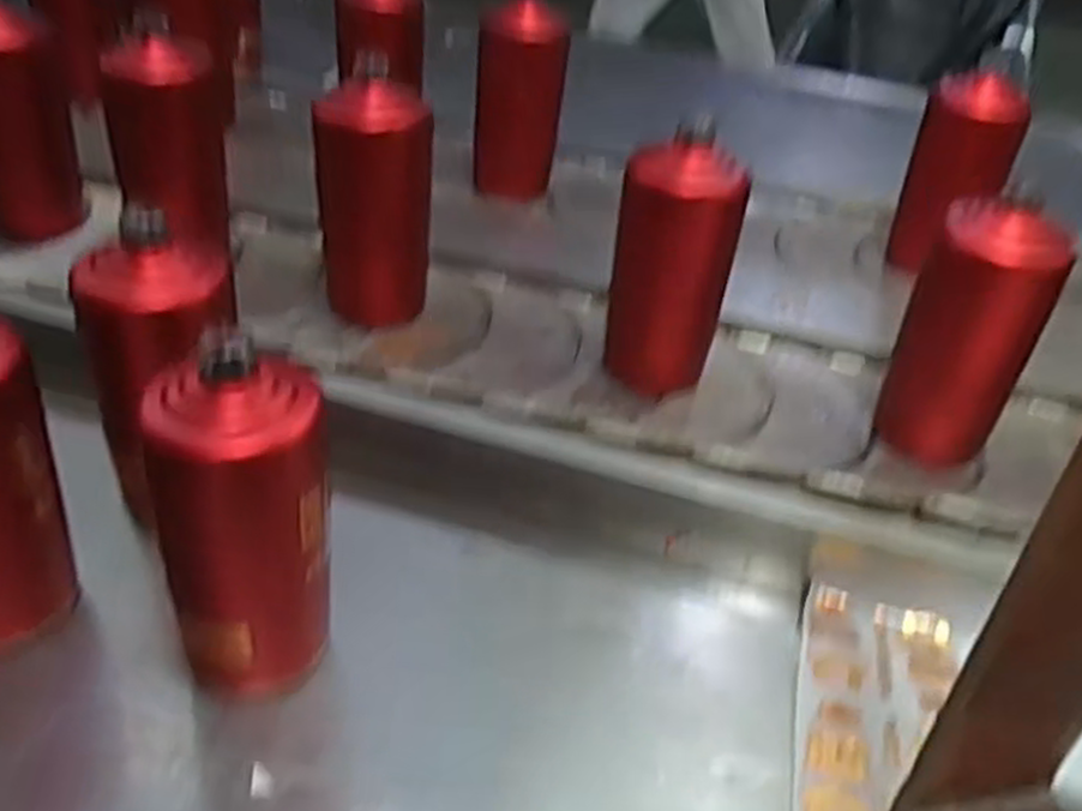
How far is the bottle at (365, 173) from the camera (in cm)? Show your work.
Opposite edges: (372, 51), (372, 329)
True size ~ 20.5 cm
Size in pixels = 329 - 51 = 278 px
Focal length ~ 960 px
Distance from the camera = focal length * true size / size in pixels = 960 * 20.5 / 278 = 70.8 cm
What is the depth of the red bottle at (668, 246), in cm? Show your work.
Opposite edges: (695, 127), (656, 399)
True size ~ 19.3 cm
Size in pixels = sqrt((695 - 656)**2 + (399 - 127)**2) = 275 px
Distance from the camera = focal length * true size / size in pixels = 960 * 19.3 / 275 = 67.4 cm
